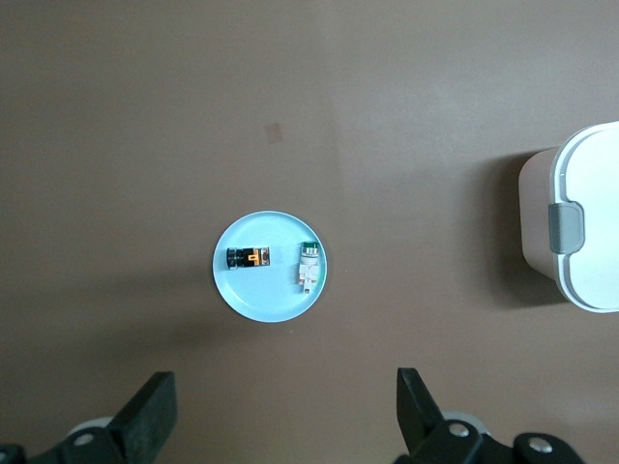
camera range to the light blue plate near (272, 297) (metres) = 0.628
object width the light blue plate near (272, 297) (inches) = 7.3
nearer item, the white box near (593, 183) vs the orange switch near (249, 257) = white box
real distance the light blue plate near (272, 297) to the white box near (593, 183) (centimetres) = 47.7
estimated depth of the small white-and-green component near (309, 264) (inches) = 23.3
